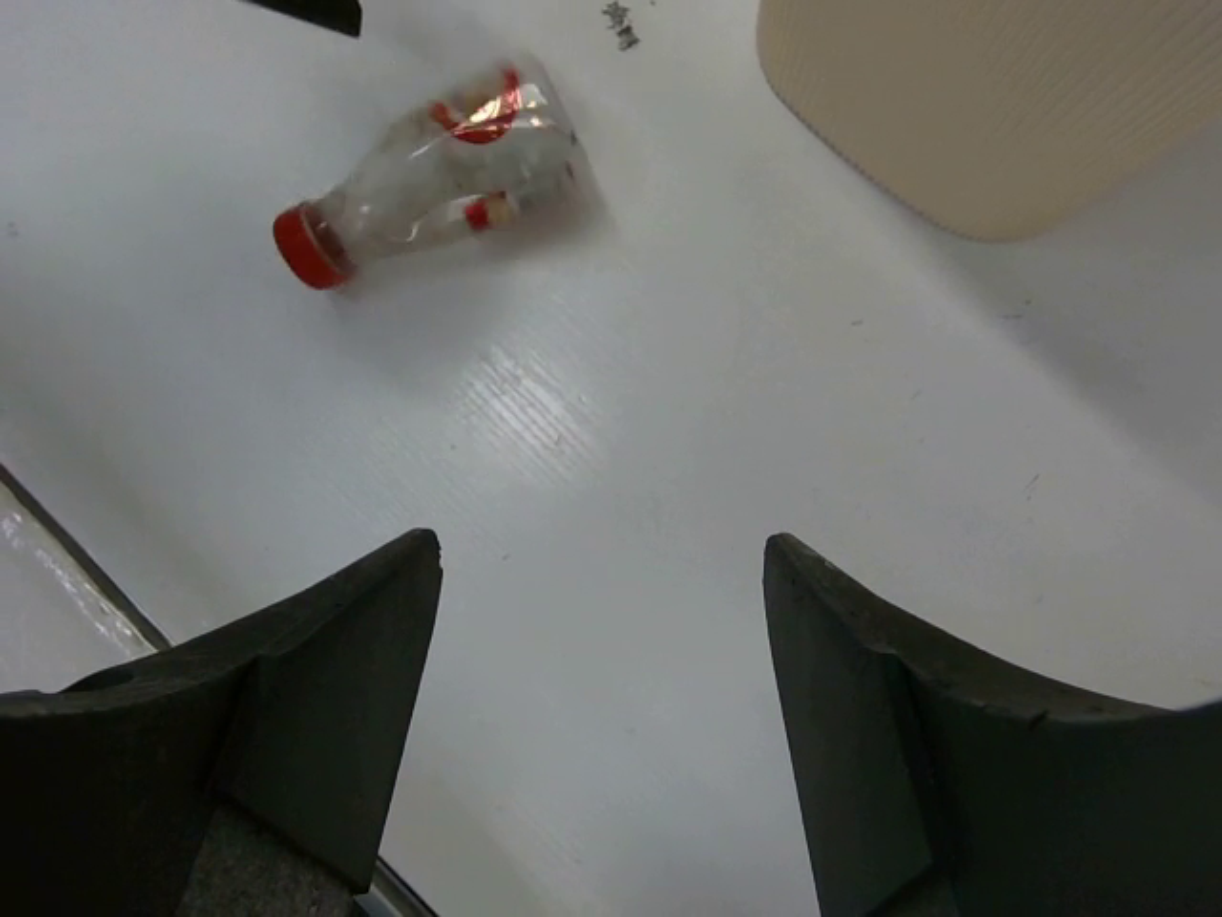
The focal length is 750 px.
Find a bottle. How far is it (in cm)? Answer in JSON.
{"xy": [482, 153], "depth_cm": 33.6}
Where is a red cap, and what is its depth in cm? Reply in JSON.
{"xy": [308, 243], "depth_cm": 34.3}
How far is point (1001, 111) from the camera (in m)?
0.29
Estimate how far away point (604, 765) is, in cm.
34.2
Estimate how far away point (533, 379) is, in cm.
37.0
